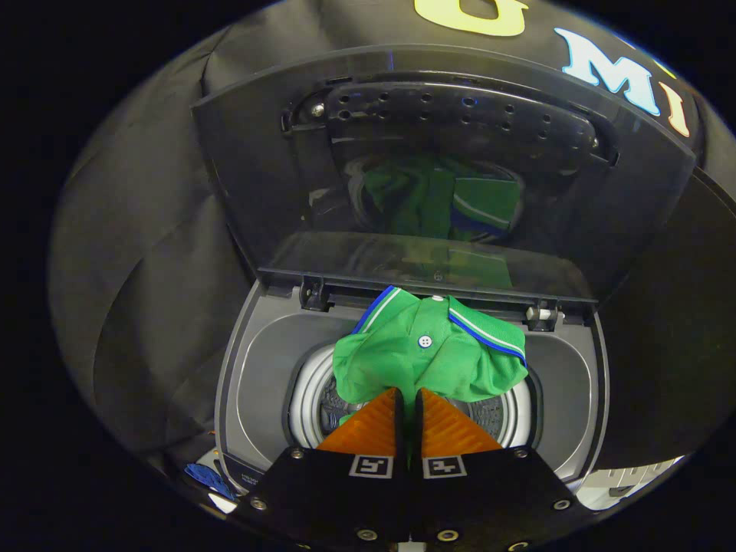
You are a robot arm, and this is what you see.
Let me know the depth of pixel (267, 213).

Estimated at 0.197 metres.

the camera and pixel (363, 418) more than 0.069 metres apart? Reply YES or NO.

YES.

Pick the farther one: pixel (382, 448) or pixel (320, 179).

Looks like pixel (320, 179).

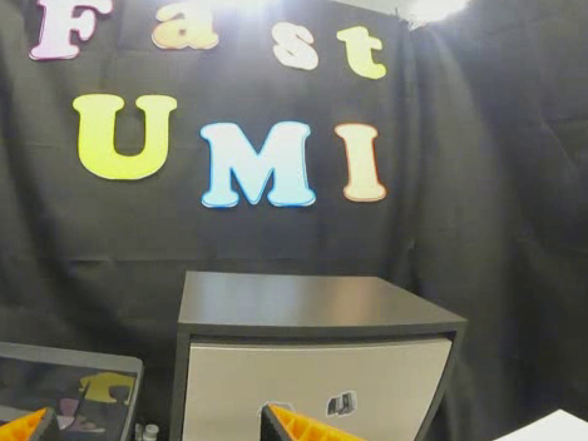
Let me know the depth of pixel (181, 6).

Estimated at 1.264 metres.

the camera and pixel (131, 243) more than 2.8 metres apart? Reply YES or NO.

NO.

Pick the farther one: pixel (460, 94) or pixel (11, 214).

Looks like pixel (460, 94).

